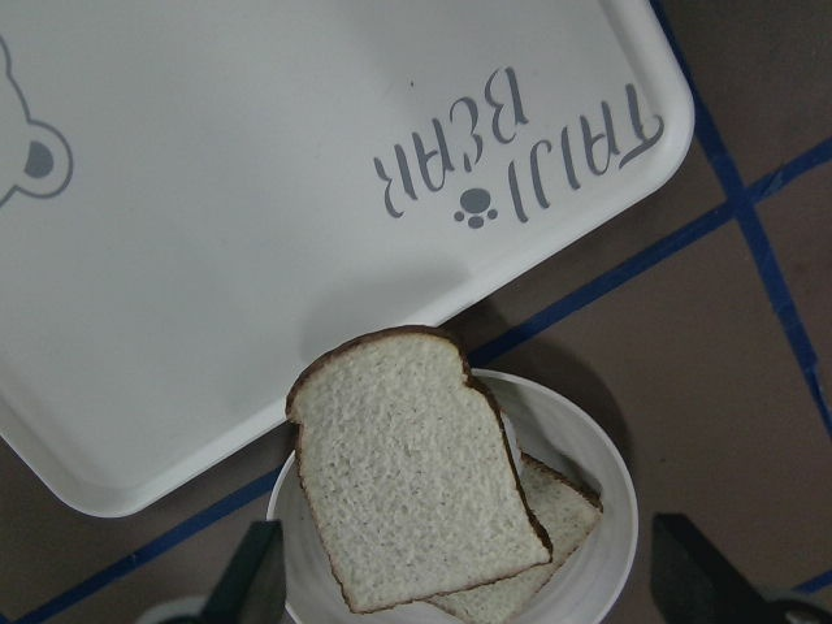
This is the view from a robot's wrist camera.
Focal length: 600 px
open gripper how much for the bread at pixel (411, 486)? 10.0 cm.
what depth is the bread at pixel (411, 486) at 29.1 cm.
